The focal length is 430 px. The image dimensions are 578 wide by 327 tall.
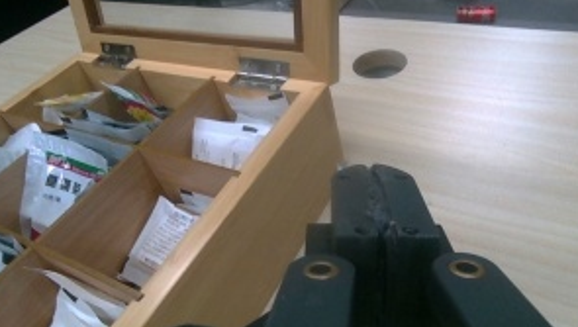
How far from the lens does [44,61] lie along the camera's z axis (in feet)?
1.826

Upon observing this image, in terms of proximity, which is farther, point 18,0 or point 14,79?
point 18,0

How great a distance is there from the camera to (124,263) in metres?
0.249

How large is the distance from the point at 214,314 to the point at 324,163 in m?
0.111

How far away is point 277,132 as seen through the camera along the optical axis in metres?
0.226

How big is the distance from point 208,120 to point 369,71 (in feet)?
0.588

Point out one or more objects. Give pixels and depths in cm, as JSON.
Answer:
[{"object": "box wall", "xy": [247, 230], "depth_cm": 21.0}]

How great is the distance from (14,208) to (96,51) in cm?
14.6

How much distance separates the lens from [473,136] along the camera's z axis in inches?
11.66

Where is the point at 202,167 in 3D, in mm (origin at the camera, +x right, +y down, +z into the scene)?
(-44, 2, 225)

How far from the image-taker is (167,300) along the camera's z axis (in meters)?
0.172

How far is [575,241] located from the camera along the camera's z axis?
8.67 inches

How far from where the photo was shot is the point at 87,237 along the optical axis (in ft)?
0.745

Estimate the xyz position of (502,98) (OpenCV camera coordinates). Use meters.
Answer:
(0.166, -0.050, 0.317)

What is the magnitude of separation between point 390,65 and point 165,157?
23.5 cm

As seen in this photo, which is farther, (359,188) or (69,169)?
(69,169)

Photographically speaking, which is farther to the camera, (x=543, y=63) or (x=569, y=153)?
(x=543, y=63)

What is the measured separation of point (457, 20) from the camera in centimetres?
164.3
